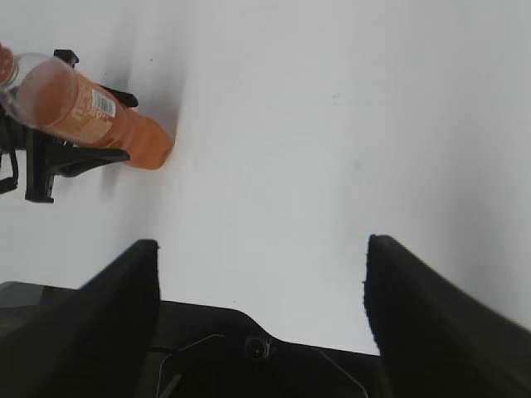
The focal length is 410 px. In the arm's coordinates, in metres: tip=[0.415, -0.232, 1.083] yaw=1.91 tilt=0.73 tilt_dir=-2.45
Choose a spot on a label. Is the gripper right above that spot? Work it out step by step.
Label: pixel (89, 120)
Where the gripper would land: (347, 281)
Gap right in the picture: about -0.207 m
Gap up in the picture: about 0.140 m
Picture right, in the arm's axes = (cos(yaw), sin(yaw)) = (cos(1.91), sin(1.91)) = (-0.333, 0.943)
Picture up, in the arm's axes = (-sin(yaw), cos(yaw)) = (-0.943, -0.333)
Move = gap right * picture right + gap up * picture up = -0.207 * (-0.333, 0.943) + 0.140 * (-0.943, -0.333) = (-0.063, -0.242) m
New position = tip + move = (0.415, -0.232) + (-0.063, -0.242) = (0.352, -0.474) m
Distance to move = sqrt((-0.063)^2 + (-0.242)^2) = 0.250 m
Lined up (within 0.02 m)? 0.250 >= 0.02, so no
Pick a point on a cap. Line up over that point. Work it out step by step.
Cap: pixel (6, 54)
Where the gripper would land: (347, 281)
Gap right in the picture: about -0.215 m
Gap up in the picture: about 0.160 m
Picture right, in the arm's axes = (cos(yaw), sin(yaw)) = (cos(1.91), sin(1.91)) = (-0.333, 0.943)
Picture up, in the arm's axes = (-sin(yaw), cos(yaw)) = (-0.943, -0.333)
Move = gap right * picture right + gap up * picture up = -0.215 * (-0.333, 0.943) + 0.160 * (-0.943, -0.333) = (-0.079, -0.256) m
New position = tip + move = (0.415, -0.232) + (-0.079, -0.256) = (0.336, -0.488) m
Distance to move = sqrt((-0.079)^2 + (-0.256)^2) = 0.268 m
Lined up already (within 0.02 m)? 0.268 >= 0.02, so no
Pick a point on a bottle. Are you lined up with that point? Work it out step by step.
Bottle: pixel (45, 94)
Where the gripper would land: (347, 281)
Gap right in the picture: about -0.210 m
Gap up in the picture: about 0.143 m
Picture right, in the arm's axes = (cos(yaw), sin(yaw)) = (cos(1.91), sin(1.91)) = (-0.333, 0.943)
Picture up, in the arm's axes = (-sin(yaw), cos(yaw)) = (-0.943, -0.333)
Move = gap right * picture right + gap up * picture up = -0.210 * (-0.333, 0.943) + 0.143 * (-0.943, -0.333) = (-0.065, -0.246) m
New position = tip + move = (0.415, -0.232) + (-0.065, -0.246) = (0.350, -0.478) m
Distance to move = sqrt((-0.065)^2 + (-0.246)^2) = 0.254 m
Lined up (within 0.02 m)? 0.254 >= 0.02, so no
